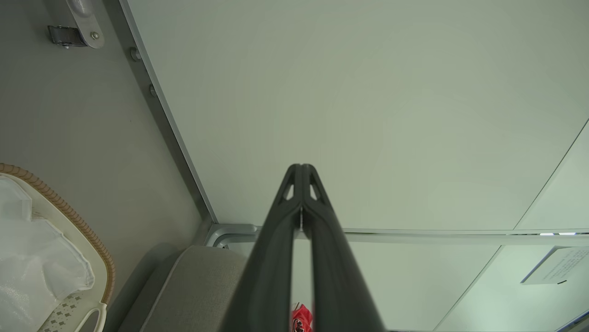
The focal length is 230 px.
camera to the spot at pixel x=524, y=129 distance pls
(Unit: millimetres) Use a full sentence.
From where the picture was taken, the spot at pixel x=524, y=129 is about 562 mm away.
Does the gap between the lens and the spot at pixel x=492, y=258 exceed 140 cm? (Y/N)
N
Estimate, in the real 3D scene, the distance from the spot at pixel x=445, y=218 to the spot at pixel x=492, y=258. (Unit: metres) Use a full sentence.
The straight-line distance between the spot at pixel x=445, y=218 and the spot at pixel x=492, y=258 is 0.386 m.
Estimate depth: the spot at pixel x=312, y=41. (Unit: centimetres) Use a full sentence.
From the viewpoint of this photo, the spot at pixel x=312, y=41 is 50.4 cm away.
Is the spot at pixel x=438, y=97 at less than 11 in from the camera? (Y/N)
N
